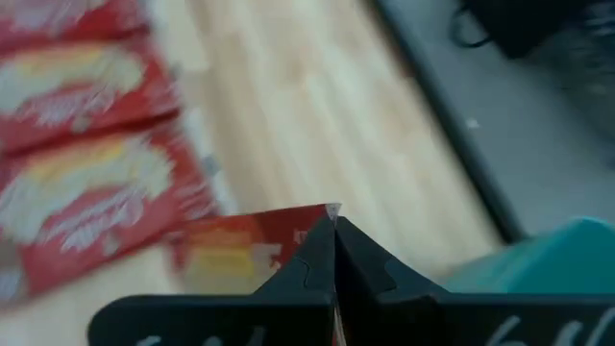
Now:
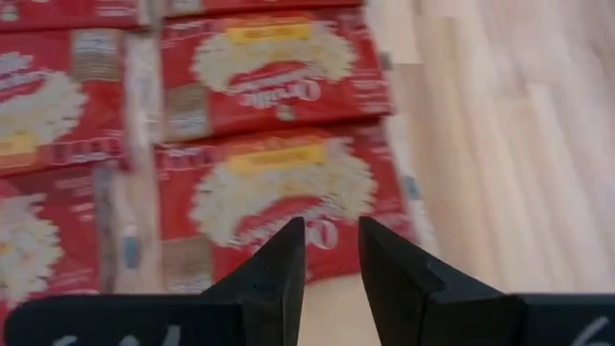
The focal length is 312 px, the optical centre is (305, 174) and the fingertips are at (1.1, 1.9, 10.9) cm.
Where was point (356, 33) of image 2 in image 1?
[144, 54]
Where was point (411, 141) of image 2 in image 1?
[209, 128]
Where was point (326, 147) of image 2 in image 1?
[123, 146]
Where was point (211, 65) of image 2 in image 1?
out of view
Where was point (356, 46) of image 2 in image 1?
[144, 64]
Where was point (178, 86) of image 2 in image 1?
out of view
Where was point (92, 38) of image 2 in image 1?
out of view
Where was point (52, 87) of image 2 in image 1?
out of view
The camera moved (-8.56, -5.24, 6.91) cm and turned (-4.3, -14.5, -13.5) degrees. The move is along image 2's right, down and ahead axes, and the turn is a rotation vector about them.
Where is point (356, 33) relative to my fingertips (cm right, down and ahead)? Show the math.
Match in image 1: (144, 54)
Lens distortion: small
With the camera's turn undone = (144, 54) rotated by (4.3, 14.5, 13.5) degrees = (262, 13)
Disparity in x = 262 - 356 = -94 px
Pixels from centre = 262 - 305 = -43 px
Depth = (focal length * move right - pixels from centre * move ahead) / disparity = (312 * (-8.56) - (-43) * 6.91) / (-94) = (-2670.72 - (-297.13)) / (-94) = -2373.59 / (-94) = 25.3 cm
Right of the camera = (x - centre x) * depth / focal length = (356 - 305) * 25.3 / 312 = 4.1 cm
Down from the camera = (y - centre y) * depth / focal length = (33 - 174) * 25.3 / 312 = -11.4 cm
From the fingertips = (right, down, depth) - fingertips = (4.1, -11.4, 25.3) - (1.1, 1.9, 10.9) = (3.0, -13.3, 14.4) cm
Would closing now pinch that exact spot? no
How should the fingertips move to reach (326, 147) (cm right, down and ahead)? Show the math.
Match in image 1: (123, 146)
Lens distortion: small
With the camera's turn undone = (123, 146) rotated by (4.3, 14.5, 13.5) degrees = (227, 97)
Disparity in x = 227 - 326 = -99 px
Pixels from centre = 227 - 305 = -78 px
Depth = (focal length * move right - pixels from centre * move ahead) / disparity = (312 * (-8.56) - (-78) * 6.91) / (-99) = (-2670.72 - (-538.98)) / (-99) = -2131.74 / (-99) = 21.5 cm
Right of the camera = (x - centre x) * depth / focal length = (326 - 305) * 21.5 / 312 = 1.4 cm
Down from the camera = (y - centre y) * depth / focal length = (147 - 174) * 21.5 / 312 = -1.9 cm
From the fingertips = (right, down, depth) - fingertips = (1.4, -1.9, 21.5) - (1.1, 1.9, 10.9) = (0.3, -3.8, 10.6) cm
Would closing now pinch that exact spot? no
